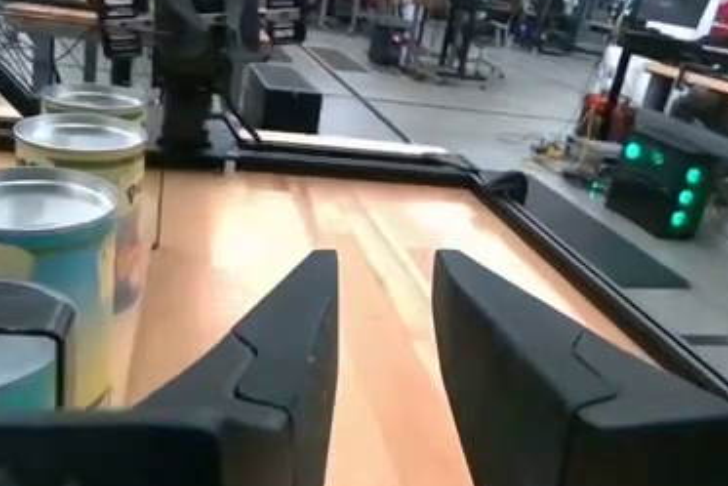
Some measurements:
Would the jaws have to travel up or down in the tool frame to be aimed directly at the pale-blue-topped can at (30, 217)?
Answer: down
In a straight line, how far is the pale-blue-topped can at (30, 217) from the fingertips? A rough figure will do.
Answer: 19 cm
